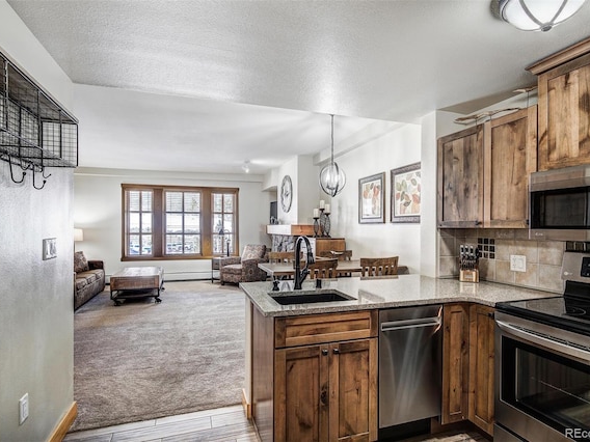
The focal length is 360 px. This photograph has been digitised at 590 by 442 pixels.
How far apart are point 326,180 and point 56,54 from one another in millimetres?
3008

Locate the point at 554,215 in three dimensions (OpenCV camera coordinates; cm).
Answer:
(150, -3, 204)

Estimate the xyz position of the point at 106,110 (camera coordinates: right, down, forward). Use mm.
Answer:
(-2021, -1185, 3851)

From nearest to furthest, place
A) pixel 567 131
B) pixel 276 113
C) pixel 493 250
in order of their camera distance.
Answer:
pixel 567 131
pixel 493 250
pixel 276 113

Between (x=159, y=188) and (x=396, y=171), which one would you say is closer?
(x=396, y=171)

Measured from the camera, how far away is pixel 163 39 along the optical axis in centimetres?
195

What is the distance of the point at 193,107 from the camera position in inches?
147

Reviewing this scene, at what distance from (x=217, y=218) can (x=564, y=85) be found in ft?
24.8

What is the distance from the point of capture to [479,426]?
87.5 inches

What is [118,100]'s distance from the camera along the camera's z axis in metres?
3.53

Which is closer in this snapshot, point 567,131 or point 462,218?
point 567,131

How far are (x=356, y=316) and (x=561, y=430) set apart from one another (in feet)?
3.57

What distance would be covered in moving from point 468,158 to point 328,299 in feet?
4.98

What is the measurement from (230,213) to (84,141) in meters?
3.96

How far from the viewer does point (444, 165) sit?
117 inches

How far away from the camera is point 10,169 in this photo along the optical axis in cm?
167

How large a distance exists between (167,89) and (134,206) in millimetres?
6198

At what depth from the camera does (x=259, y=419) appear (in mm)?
2255

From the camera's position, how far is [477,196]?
103 inches

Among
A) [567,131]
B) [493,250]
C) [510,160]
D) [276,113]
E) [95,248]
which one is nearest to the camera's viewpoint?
[567,131]

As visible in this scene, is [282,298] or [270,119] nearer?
[282,298]

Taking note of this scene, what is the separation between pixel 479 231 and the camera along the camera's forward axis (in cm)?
299

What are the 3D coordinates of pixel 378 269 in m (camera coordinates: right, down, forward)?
(0.84, 0.48, 3.55)
